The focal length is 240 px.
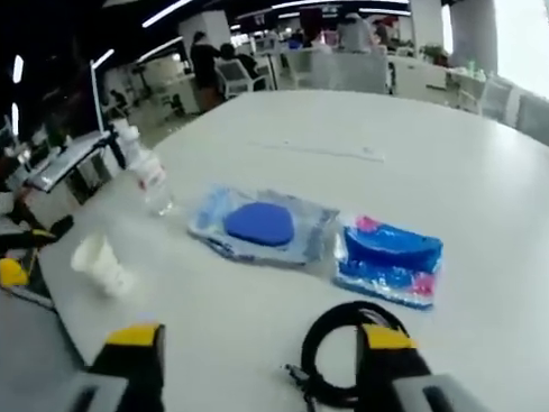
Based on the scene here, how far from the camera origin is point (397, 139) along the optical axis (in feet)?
1.686

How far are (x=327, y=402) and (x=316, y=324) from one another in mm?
83

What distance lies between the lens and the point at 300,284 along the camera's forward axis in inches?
10.45

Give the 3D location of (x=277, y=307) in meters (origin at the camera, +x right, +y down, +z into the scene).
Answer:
(0.005, 0.113, 0.247)

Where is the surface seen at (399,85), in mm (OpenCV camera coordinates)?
(1544, -1496, 2326)

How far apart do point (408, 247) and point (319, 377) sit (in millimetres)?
172

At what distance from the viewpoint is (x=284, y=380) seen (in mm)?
181

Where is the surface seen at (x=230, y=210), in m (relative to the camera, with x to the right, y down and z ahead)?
(-0.070, 0.007, 0.373)

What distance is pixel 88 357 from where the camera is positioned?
0.197 metres

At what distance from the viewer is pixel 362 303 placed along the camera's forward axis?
0.742 feet

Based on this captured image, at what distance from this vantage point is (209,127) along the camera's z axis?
784mm

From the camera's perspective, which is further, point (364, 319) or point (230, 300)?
point (230, 300)

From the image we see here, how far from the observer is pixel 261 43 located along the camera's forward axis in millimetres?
3018

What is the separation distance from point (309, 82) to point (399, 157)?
2205mm

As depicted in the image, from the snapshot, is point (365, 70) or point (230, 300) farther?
point (365, 70)

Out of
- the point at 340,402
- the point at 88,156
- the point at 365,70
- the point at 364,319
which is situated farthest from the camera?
the point at 365,70

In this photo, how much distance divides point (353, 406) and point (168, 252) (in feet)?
1.077

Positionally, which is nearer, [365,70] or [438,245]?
[438,245]

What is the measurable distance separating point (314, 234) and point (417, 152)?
1.179 ft

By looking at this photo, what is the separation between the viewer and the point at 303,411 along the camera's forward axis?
15.2 cm

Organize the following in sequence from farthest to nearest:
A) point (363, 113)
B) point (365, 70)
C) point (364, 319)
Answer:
point (365, 70), point (363, 113), point (364, 319)

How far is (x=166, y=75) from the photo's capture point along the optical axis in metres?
4.560

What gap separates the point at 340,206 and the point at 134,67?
6.056 m
